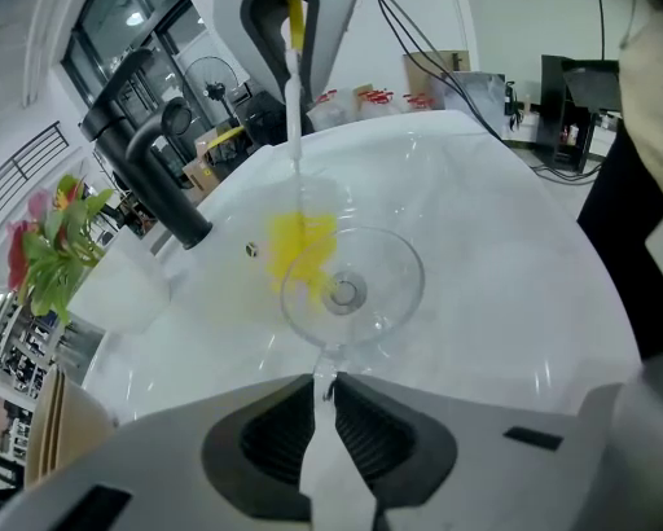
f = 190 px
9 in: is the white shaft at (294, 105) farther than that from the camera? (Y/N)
N
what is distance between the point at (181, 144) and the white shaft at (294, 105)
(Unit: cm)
Around 363.5 cm, point to point.
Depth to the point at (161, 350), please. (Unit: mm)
Estimated at 110 mm.
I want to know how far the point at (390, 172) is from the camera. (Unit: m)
0.178 m.
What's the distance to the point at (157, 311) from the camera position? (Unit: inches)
I'd estimate 5.2 in.
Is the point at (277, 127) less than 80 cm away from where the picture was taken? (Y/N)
N
